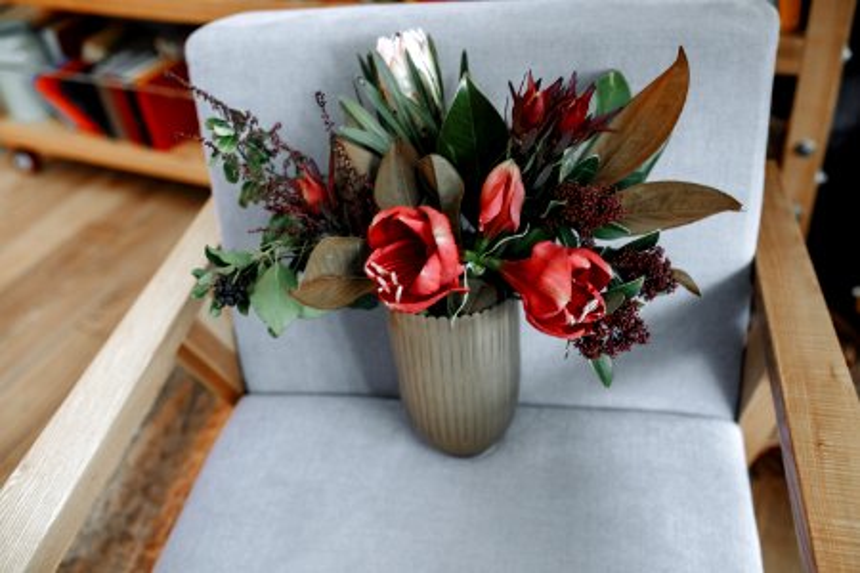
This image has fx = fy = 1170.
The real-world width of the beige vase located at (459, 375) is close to 13 centimetres.
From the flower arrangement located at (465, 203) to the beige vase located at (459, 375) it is 20 centimetres.
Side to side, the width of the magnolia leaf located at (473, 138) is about 7 centimetres.
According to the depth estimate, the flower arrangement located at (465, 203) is 121 centimetres from the camera.
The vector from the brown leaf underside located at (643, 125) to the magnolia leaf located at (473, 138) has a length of 17 centimetres.
